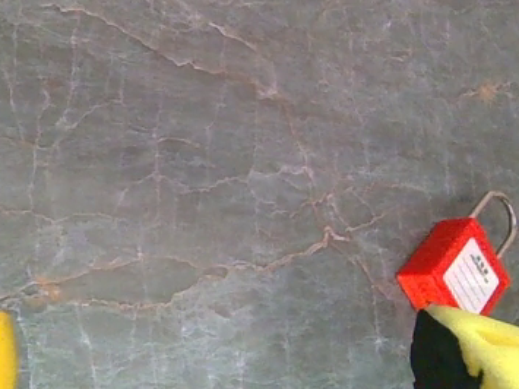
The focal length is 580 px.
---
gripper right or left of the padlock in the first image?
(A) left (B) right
A

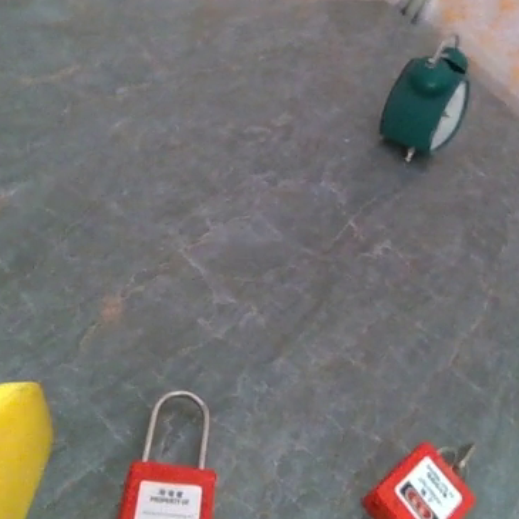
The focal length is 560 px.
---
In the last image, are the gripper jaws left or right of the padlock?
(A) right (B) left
A

